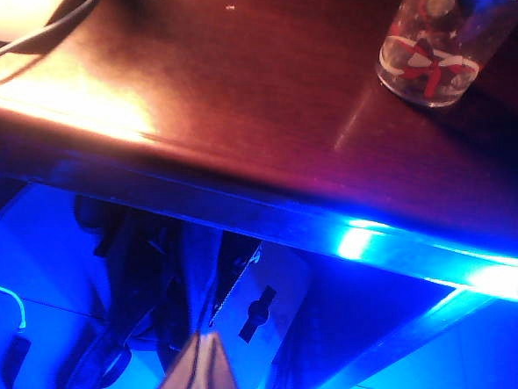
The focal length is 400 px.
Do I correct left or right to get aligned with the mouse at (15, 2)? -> Left for the mouse at (15, 2).
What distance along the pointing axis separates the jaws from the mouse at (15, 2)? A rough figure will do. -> Around 25cm forward.
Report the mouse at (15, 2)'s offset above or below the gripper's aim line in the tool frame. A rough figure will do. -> You'd move 5cm up.
